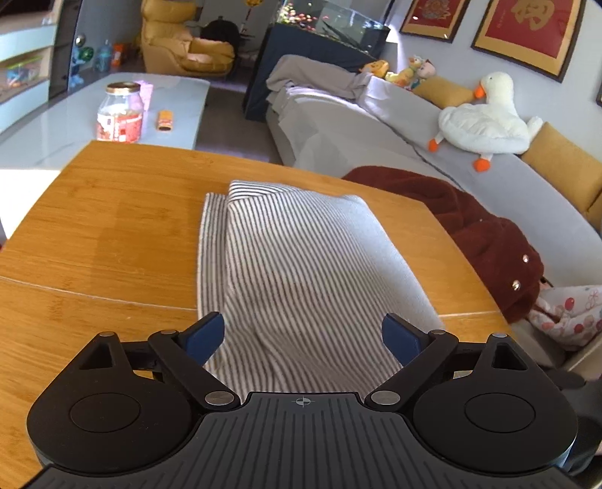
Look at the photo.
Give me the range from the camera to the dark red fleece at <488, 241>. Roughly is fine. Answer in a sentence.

The camera sees the dark red fleece at <488, 241> at a depth of 47 centimetres.

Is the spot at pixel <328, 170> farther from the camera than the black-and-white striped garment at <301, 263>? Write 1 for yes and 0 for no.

1

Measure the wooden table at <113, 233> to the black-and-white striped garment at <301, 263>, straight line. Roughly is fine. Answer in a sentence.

A straight line from the wooden table at <113, 233> to the black-and-white striped garment at <301, 263> would be 17 centimetres long.

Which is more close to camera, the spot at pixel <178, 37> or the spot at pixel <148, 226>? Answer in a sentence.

Of the spot at pixel <178, 37> and the spot at pixel <148, 226>, the one in front from the camera's view is the spot at pixel <148, 226>.

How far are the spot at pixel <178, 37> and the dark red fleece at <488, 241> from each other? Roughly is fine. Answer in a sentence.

Going straight from the spot at pixel <178, 37> to the dark red fleece at <488, 241> covers 271 centimetres.

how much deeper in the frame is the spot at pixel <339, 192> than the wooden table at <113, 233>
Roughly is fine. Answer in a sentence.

Measured from the camera, the spot at pixel <339, 192> sits behind the wooden table at <113, 233> by 20 centimetres.

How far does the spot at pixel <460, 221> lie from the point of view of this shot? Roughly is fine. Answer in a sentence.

The depth of the spot at pixel <460, 221> is 59 centimetres.

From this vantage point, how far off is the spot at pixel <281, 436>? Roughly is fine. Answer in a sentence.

The spot at pixel <281, 436> sits 5 centimetres from the camera.

